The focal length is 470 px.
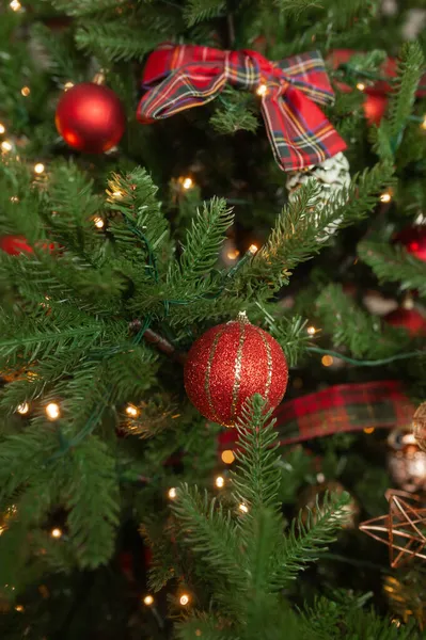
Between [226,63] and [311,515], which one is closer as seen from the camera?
[311,515]

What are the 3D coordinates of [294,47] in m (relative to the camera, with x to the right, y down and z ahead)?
(0.12, -0.41, 0.70)

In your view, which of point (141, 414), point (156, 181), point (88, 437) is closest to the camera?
point (88, 437)

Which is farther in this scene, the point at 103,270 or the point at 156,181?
the point at 156,181

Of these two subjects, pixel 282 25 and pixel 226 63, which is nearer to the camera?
pixel 226 63

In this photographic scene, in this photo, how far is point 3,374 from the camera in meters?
0.43

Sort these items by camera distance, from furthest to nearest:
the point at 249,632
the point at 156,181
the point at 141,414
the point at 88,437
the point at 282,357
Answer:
1. the point at 156,181
2. the point at 141,414
3. the point at 282,357
4. the point at 88,437
5. the point at 249,632

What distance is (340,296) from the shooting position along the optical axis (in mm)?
692

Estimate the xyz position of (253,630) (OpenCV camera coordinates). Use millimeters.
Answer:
(26, 200, 300)

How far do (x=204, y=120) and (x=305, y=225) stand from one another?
0.35m

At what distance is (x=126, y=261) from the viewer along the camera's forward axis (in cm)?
39

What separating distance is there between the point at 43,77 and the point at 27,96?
4 cm

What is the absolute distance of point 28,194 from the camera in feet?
1.04

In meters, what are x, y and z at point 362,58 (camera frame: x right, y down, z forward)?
(0.22, -0.39, 0.69)

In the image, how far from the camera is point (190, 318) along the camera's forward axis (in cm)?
45

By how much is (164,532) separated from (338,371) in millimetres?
441

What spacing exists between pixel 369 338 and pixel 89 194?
0.49 m

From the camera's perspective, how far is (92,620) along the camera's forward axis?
2.26 ft

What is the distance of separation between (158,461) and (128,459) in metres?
0.06

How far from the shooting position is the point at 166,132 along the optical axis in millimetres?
747

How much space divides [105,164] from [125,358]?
45 centimetres

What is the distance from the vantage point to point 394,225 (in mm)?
762

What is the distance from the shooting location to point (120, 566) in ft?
2.58
